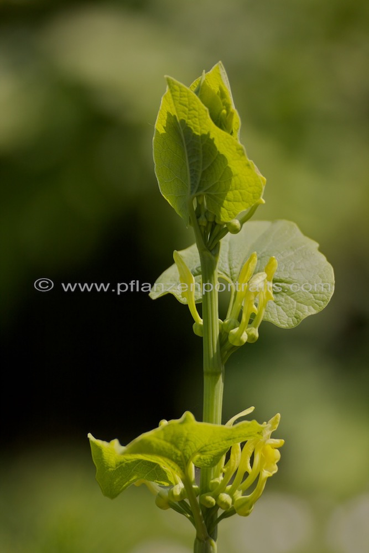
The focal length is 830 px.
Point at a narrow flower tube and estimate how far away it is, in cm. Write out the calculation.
Position in the image: (187, 286)
Opposite edges: (176, 250), (198, 324)
Size in the image = √((198 − 176)² + (324 − 250)²) = 77 px
Physical size ≈ 2.3 cm
Depth = focal length × physical size / size in the image = 830 × 2.3 / 77 = 24.8 cm
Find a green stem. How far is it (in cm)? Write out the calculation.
Position in the image: (209, 366)
Opposite edges: (192, 209), (209, 552)
Size in the image = √((209 − 192)² + (552 − 209)²) = 343 px
Physical size ≈ 9.9 cm
Depth = focal length × physical size / size in the image = 830 × 9.9 / 343 = 24.0 cm
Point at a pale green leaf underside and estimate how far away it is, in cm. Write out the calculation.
Position in the image: (289, 275)
Opposite edges: (171, 265), (332, 275)
Size in the image = √((332 − 171)² + (275 − 265)²) = 161 px
Physical size ≈ 5.3 cm
Depth = focal length × physical size / size in the image = 830 × 5.3 / 161 = 27.3 cm
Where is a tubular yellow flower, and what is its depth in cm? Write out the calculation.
Position in the image: (259, 467)
Opposite edges: (242, 516), (279, 415)
Size in the image = √((279 − 242)² + (516 − 415)²) = 108 px
Physical size ≈ 3.1 cm
Depth = focal length × physical size / size in the image = 830 × 3.1 / 108 = 23.8 cm
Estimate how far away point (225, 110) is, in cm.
23.5
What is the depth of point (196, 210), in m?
0.248
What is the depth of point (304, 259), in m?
0.269
